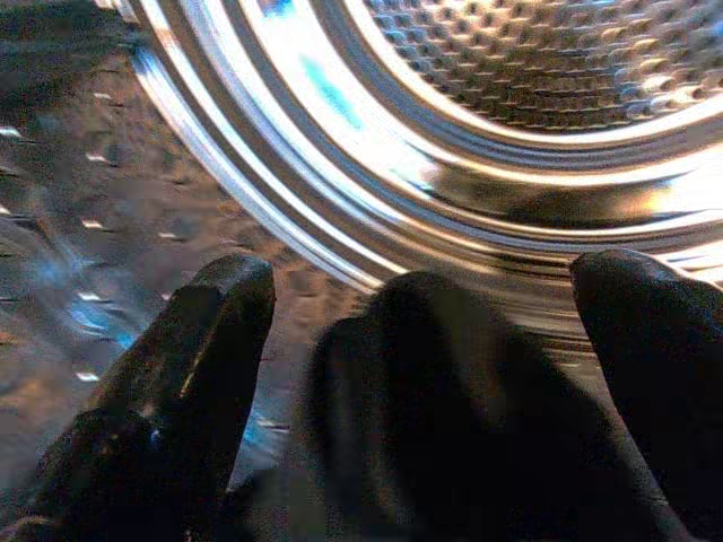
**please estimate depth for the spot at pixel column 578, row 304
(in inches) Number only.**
4.0

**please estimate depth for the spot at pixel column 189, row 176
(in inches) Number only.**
14.0

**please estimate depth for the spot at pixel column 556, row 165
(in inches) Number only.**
13.5

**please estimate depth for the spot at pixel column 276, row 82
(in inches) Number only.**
14.7

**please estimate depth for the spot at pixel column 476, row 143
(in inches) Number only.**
14.2

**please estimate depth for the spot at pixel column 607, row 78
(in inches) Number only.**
12.3

